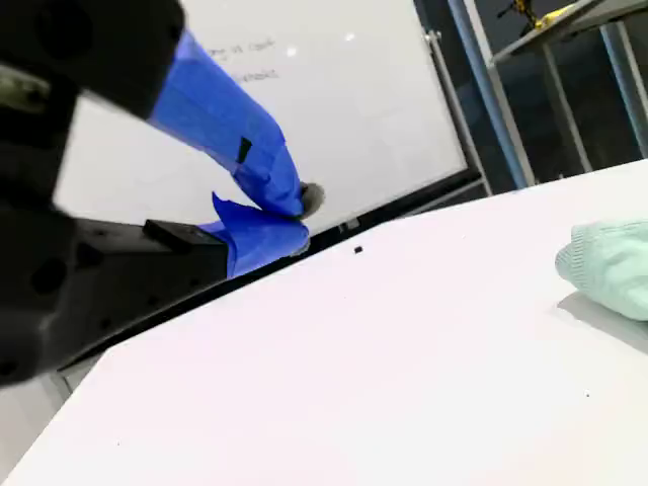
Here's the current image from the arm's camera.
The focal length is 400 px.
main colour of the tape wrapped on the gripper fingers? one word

blue

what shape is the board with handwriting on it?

rectangular

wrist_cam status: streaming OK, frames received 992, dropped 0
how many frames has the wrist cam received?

992 frames

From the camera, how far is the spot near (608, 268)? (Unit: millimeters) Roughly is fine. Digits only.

134

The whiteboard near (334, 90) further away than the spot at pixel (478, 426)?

Yes

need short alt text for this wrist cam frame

Gripper over a table, fabric at right

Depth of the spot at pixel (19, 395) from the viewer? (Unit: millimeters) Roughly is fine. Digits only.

662

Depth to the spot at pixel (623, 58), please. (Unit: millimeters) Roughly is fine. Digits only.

1279

